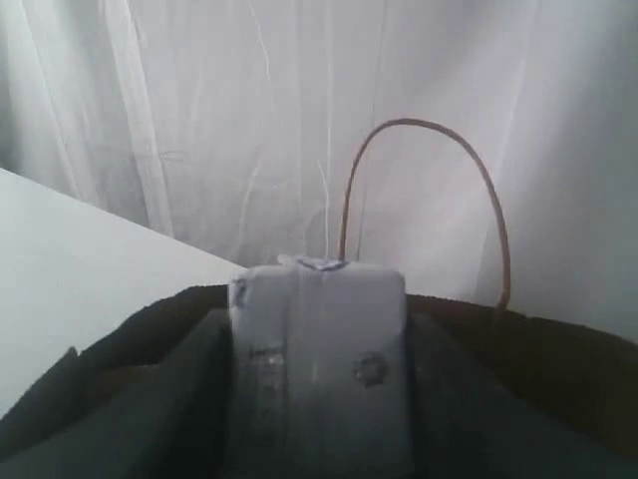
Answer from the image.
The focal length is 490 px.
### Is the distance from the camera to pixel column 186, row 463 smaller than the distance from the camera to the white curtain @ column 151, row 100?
yep

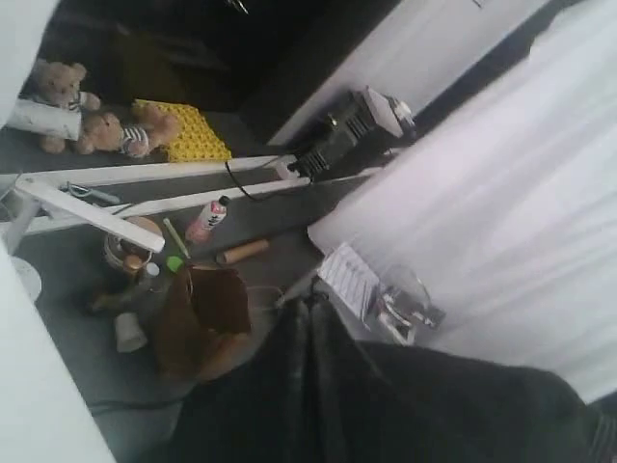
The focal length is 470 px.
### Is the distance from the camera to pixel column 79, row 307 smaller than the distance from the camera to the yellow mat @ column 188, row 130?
yep

